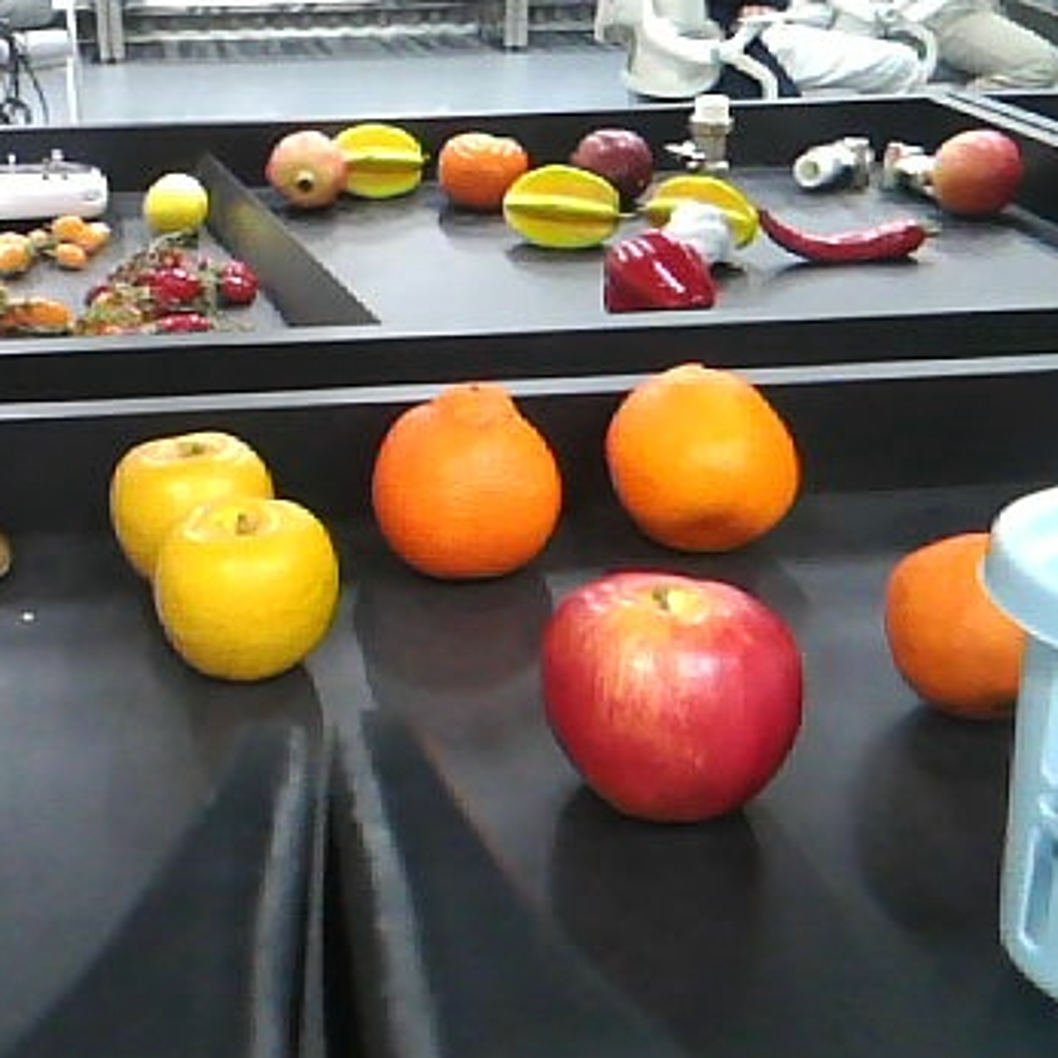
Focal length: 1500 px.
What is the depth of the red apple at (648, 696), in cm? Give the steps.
True span ≈ 9.4 cm
Edge pixels: (544, 696), (800, 696)
Span in pixels = 800 − 544 = 256 px
Distance from the camera = focal length × true span / span in pixels = 1500 × 9.4 / 256 = 55.1 cm
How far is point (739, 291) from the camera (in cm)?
123.9
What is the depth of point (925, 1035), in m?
0.480
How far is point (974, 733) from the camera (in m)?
0.639
